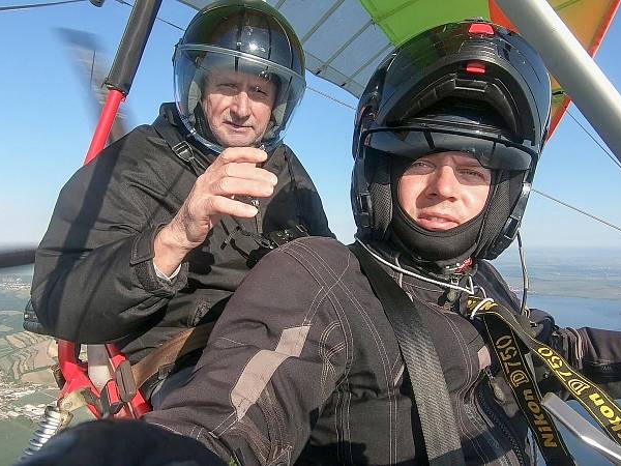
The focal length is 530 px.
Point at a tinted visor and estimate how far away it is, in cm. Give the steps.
Pixel: (450, 141)
Opposite edges: (363, 135), (537, 155)
Size in the image = √((537 − 363)² + (155 − 135)²) = 175 px
Real size ≈ 23.0 cm
Depth = focal length × real size ÷ size in the image = 530 × 23.0 ÷ 175 = 69.7 cm
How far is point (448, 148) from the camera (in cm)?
68.9
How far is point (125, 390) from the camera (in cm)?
78.7
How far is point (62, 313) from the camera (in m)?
0.71
